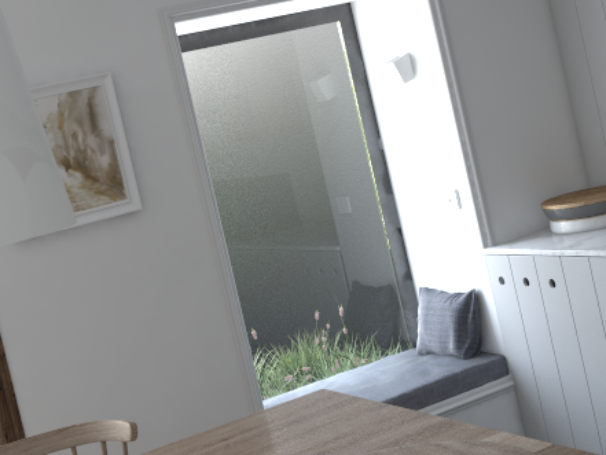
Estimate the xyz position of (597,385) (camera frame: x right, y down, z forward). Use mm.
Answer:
(1036, 553, 4300)

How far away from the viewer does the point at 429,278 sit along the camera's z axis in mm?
5120

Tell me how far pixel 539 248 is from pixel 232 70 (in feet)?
4.67

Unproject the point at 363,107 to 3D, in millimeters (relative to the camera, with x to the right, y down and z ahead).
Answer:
(256, -510, 5144)

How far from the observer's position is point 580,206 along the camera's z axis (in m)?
4.51

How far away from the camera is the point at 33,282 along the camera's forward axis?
3.92 metres

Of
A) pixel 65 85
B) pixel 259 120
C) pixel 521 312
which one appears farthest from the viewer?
pixel 259 120

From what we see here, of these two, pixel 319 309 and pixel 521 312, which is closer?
pixel 521 312

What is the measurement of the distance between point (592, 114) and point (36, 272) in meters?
2.27

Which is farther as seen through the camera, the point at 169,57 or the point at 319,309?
the point at 319,309

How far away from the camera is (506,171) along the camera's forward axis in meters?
4.76

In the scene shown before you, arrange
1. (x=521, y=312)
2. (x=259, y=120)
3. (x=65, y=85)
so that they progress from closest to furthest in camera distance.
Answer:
(x=65, y=85), (x=521, y=312), (x=259, y=120)

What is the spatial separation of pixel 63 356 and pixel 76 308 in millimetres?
158

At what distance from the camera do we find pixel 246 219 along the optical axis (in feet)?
16.1

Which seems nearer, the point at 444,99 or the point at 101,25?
the point at 101,25

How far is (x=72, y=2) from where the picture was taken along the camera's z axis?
3976 millimetres

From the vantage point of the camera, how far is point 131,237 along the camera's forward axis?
4065 millimetres

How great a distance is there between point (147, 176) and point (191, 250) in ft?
0.98

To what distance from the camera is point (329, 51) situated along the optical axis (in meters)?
5.08

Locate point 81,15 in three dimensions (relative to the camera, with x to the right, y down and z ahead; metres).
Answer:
(-0.73, -0.70, 3.99)

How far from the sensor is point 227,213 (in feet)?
16.0

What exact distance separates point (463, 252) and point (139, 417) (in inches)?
59.2

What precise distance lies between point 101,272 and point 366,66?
1.67 m
